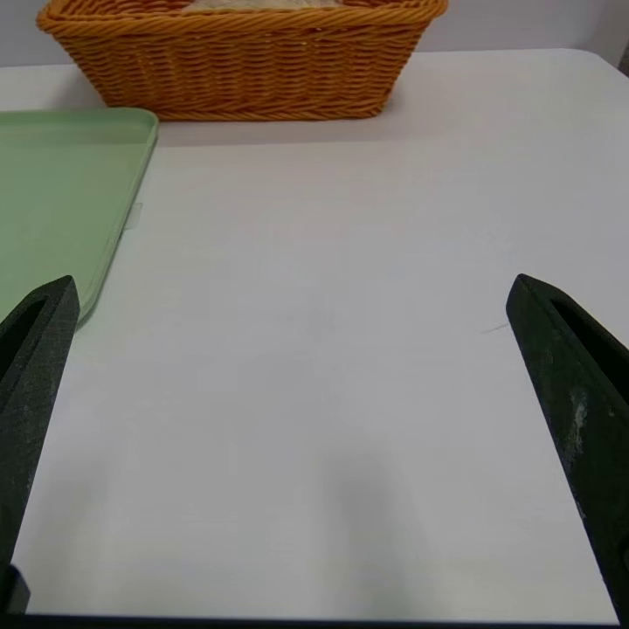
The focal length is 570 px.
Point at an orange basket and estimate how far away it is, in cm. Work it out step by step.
Location: (247, 64)
Opposite edges: (74, 60), (407, 60)
Span in the image = 407 - 74 = 333 px
True span ≈ 24.4 cm
Distance from the camera = focal length · true span / span in the image = 570 · 24.4 / 333 = 41.8 cm
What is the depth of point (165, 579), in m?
0.19
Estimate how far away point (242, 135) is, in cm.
44.0
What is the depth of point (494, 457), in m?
0.22
